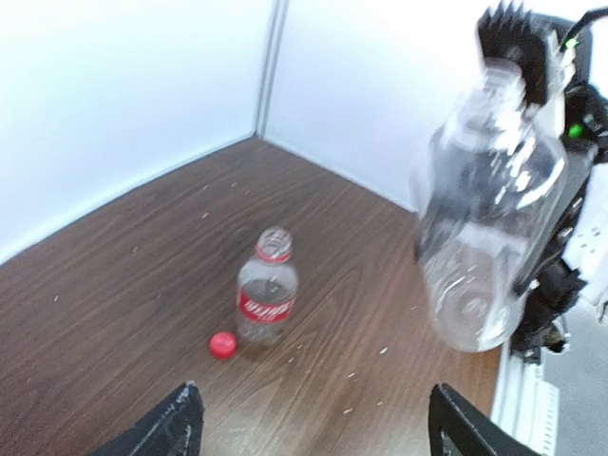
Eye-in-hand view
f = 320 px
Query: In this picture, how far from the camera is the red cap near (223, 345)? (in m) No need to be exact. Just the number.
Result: 0.34
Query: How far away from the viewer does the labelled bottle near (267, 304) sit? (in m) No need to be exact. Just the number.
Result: 0.30
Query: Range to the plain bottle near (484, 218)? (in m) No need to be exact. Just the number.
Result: 0.10
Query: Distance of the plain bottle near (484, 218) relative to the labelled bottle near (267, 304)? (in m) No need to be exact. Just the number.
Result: 0.23
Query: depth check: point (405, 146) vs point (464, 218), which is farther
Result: point (405, 146)
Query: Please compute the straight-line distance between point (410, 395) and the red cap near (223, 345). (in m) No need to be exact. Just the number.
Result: 0.24
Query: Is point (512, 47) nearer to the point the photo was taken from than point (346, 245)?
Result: yes
